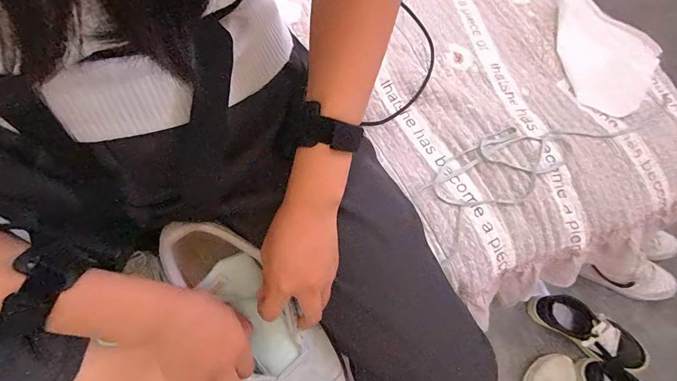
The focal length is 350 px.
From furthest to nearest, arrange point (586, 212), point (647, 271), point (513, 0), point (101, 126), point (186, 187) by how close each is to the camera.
point (647, 271) > point (513, 0) > point (586, 212) > point (186, 187) > point (101, 126)

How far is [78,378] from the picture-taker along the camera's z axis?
1.075ft

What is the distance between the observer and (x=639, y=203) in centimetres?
48.8

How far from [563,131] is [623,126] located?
88 millimetres

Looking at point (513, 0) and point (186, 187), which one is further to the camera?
point (513, 0)

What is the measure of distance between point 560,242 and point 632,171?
14.7 cm

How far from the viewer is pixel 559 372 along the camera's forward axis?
29.56 inches

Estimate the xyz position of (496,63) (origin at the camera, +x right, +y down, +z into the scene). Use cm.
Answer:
(24.6, -19.7, 54.4)

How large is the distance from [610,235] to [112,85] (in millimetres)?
608

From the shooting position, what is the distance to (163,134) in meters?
0.303

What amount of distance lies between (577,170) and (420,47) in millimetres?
284

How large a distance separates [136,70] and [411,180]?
0.330 meters

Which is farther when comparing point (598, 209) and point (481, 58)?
point (481, 58)

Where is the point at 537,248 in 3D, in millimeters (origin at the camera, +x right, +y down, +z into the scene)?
(265, 78, 466)

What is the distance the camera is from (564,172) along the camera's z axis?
473 millimetres

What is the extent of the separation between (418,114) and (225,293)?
34.9 cm

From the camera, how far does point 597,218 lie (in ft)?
1.567

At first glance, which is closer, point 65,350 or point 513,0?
point 65,350

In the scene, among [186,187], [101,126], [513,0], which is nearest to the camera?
[101,126]

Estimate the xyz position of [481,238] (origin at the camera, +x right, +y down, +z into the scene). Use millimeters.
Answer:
(184, 61, 449)

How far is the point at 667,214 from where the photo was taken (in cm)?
50.6

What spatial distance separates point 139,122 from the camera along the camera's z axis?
269mm

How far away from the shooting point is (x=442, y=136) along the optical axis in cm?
48.9
